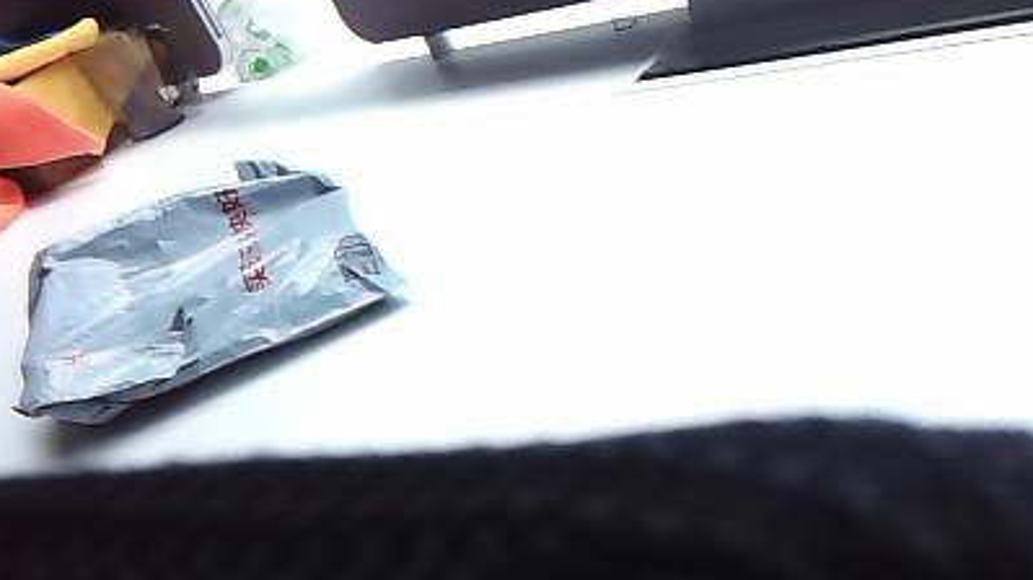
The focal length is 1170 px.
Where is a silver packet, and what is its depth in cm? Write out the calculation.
Position in the image: (200, 278)
Opposite edges: (22, 357), (353, 216)
Apparent size = sqrt((353 - 22)^2 + (357 - 216)^2) = 360 px
Physical size ≈ 20.8 cm
Distance from the camera = focal length * physical size / apparent size = 1170 * 20.8 / 360 = 67.6 cm
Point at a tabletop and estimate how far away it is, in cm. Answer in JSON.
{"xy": [912, 255], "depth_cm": 53.1}
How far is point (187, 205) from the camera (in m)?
0.777
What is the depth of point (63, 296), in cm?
72.1
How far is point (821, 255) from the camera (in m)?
0.560
